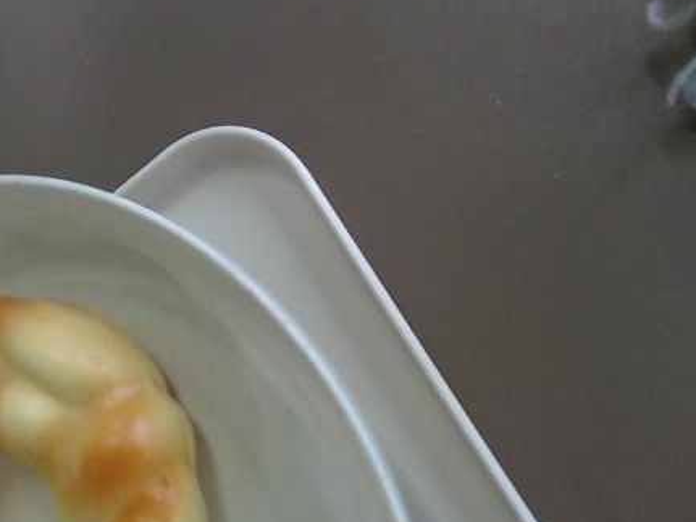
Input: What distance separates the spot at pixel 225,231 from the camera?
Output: About 241 mm
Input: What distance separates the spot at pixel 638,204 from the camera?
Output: About 200 mm
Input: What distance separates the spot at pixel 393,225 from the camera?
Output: About 224 mm
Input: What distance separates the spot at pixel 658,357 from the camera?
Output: About 195 mm
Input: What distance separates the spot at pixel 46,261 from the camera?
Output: About 195 mm
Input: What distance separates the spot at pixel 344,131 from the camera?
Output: About 232 mm
